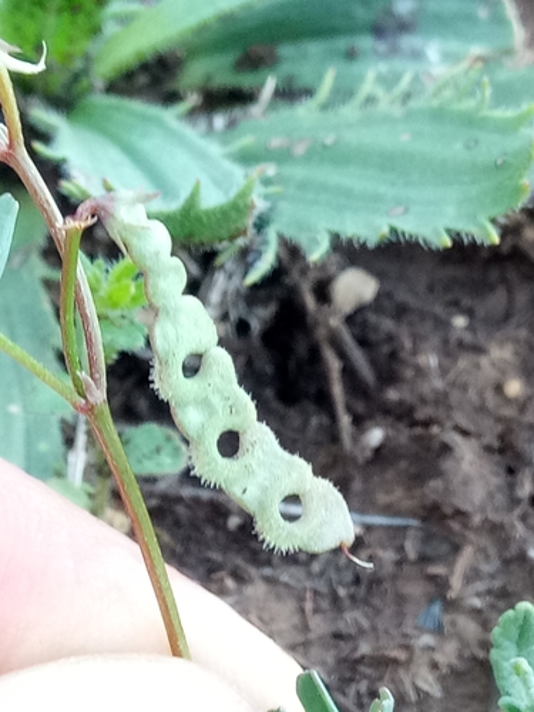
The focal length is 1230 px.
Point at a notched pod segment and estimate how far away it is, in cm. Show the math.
Position in the image: (218, 398)
Edge pixels: (101, 198), (309, 551)
Apparent span = √((309 − 101)² + (551 − 198)²) = 410 px
Real span ≈ 2.5 cm
Depth = focal length × real span ÷ apparent span = 1230 × 2.5 ÷ 410 = 7.5 cm
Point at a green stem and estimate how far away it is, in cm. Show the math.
Position in the image: (141, 526)
Edge pixels: (98, 406), (187, 657)
Apparent span = √((187 − 98)² + (657 − 406)²) = 266 px
Real span ≈ 1.7 cm
Depth = focal length × real span ÷ apparent span = 1230 × 1.7 ÷ 266 = 7.9 cm
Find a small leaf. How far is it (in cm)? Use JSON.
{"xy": [117, 305], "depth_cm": 9.9}
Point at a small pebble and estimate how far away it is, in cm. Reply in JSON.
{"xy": [353, 289], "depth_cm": 13.1}
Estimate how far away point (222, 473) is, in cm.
7.5
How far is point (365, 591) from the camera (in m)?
0.12
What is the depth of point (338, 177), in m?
0.12
